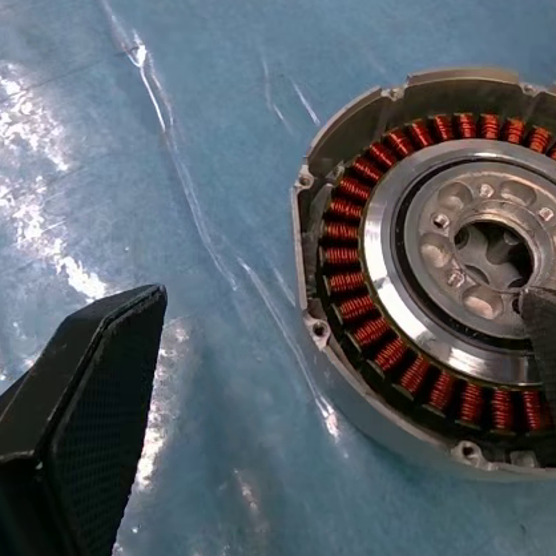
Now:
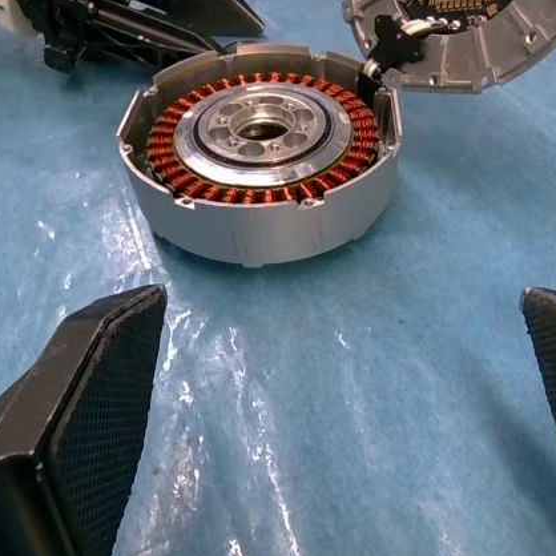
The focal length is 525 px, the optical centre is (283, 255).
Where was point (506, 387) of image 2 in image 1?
out of view
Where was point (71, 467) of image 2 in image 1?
on the gripper
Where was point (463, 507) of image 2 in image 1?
out of view
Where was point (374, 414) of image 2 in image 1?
out of view
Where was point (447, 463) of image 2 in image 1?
out of view
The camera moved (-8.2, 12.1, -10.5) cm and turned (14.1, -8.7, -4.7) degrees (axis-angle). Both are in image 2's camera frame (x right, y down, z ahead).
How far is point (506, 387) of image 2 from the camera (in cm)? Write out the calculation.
Match in image 1: out of view, so can't triangulate
Depth by eye: about 14.1 cm
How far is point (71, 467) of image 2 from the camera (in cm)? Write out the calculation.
Match in image 1: it moves with the camera, so can't triangulate
Depth by eye: about 6.3 cm
